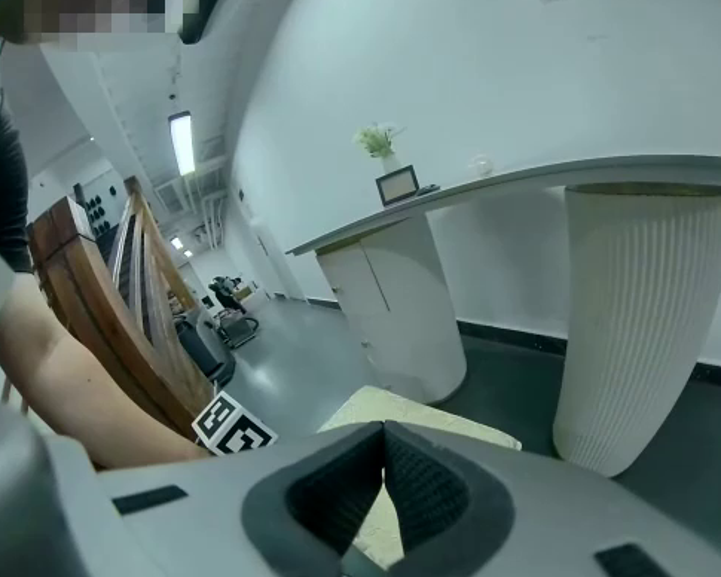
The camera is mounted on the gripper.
the seat located at (x=422, y=415) depth estimate	0.3 m
pixel (x=311, y=232) range from camera	1.9 m
pixel (x=519, y=161) z-depth	0.6 m
pixel (x=549, y=381) vs pixel (x=275, y=301) farther	pixel (x=275, y=301)
depth reading for pixel (x=347, y=368)	1.4 m
pixel (x=192, y=223) depth	4.3 m
camera-to-pixel (x=266, y=226) distance	2.8 m
